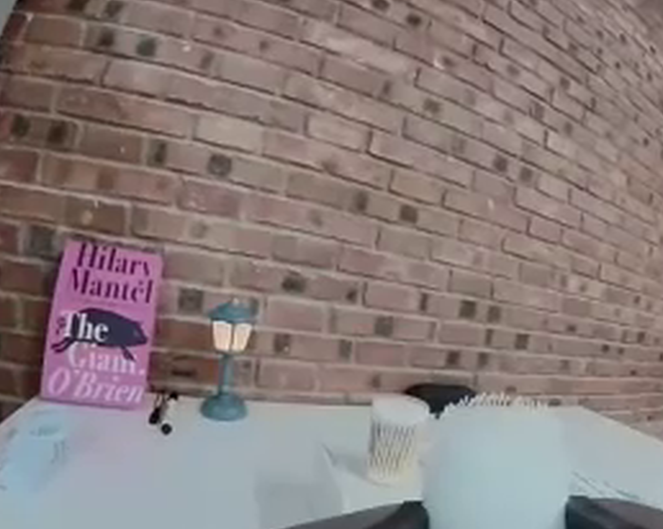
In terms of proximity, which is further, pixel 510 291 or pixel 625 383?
pixel 625 383

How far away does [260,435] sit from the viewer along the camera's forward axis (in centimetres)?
58.6

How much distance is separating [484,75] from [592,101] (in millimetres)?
376

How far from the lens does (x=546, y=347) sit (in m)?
0.878

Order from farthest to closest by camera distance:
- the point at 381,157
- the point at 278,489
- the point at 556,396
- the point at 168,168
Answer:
the point at 556,396
the point at 381,157
the point at 168,168
the point at 278,489

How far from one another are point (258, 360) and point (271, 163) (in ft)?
1.160

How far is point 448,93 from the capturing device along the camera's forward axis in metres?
0.802

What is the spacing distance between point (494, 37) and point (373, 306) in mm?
697

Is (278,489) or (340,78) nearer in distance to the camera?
(278,489)

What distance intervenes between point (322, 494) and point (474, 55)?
2.964ft

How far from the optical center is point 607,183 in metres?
0.915

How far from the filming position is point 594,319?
919 mm

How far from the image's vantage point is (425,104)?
792 mm

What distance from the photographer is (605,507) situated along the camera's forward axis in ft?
0.206

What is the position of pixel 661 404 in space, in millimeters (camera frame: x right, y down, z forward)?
(1192, 520, 1017)

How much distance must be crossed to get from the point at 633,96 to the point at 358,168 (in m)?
0.940

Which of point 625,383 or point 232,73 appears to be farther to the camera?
point 625,383

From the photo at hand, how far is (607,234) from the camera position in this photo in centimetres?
92.1

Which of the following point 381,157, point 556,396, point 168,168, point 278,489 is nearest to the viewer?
point 278,489

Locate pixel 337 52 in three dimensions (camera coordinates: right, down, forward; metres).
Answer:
(-0.009, -0.412, 0.753)

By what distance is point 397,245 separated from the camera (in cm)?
78.7

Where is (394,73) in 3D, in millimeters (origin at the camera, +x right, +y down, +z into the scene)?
(107, -394, 776)

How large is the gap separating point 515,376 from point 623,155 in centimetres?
75.6
